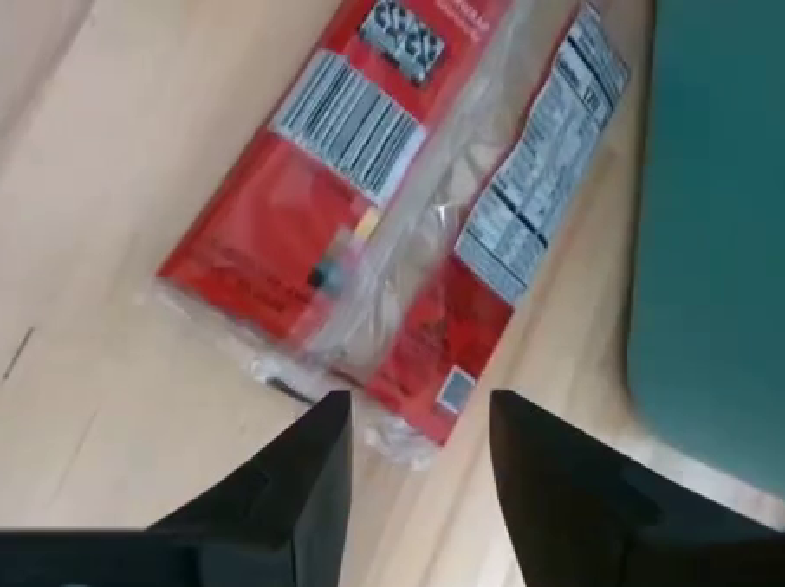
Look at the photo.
[request] fingertips—the basket at (x=725, y=243) distance? Round it.
[reply] 5 inches
[request] How far away along the pointing direction is the bag at (x=395, y=191) from the gripper fingertips? Round it.
[reply] 3 inches
[request] Does the ray from the fingers go within 0.71 inches of the bag at (x=395, y=191)?
[reply] nope
